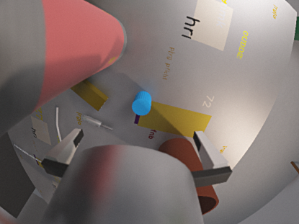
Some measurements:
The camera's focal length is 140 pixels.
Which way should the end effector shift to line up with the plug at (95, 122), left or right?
left
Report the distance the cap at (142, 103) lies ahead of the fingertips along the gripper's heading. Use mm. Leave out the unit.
44
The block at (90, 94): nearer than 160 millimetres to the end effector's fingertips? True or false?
True.
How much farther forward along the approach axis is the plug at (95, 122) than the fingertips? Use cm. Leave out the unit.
6
